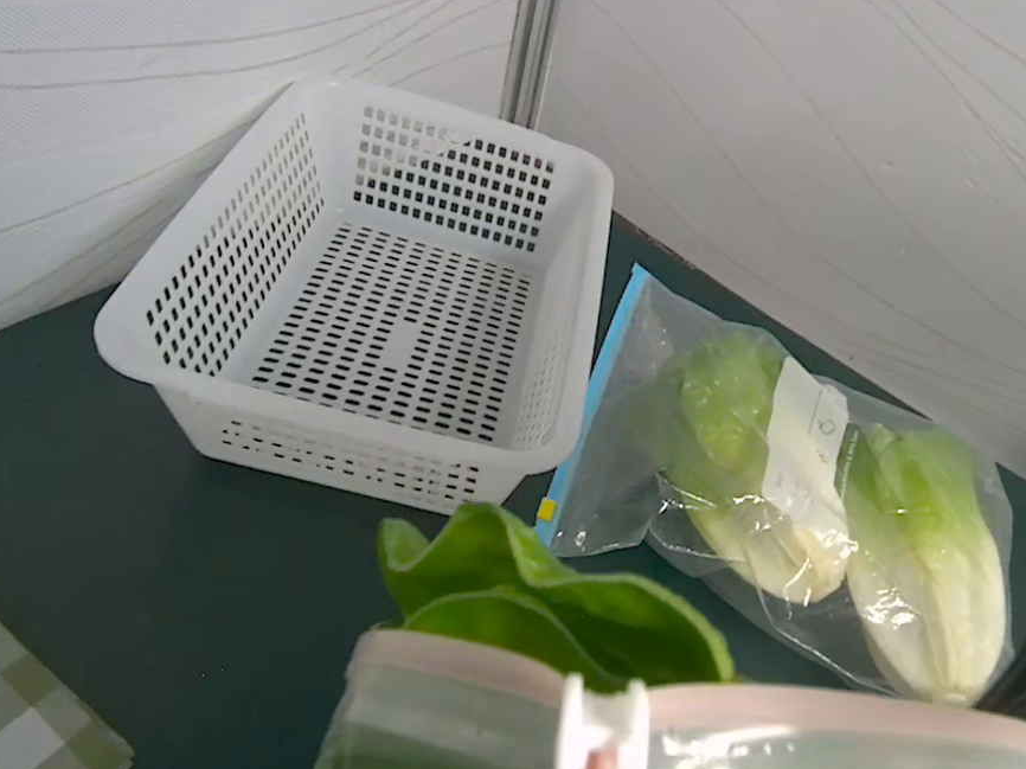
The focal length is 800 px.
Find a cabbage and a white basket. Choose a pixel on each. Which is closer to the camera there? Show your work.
Cabbage: pixel (925, 555), depth ≈ 49.5 cm
White basket: pixel (357, 308), depth ≈ 62.4 cm
Comparison: 49.5 < 62.4
Answer: cabbage
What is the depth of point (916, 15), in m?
0.660
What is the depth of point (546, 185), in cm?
69.6
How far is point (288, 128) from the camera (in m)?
0.606
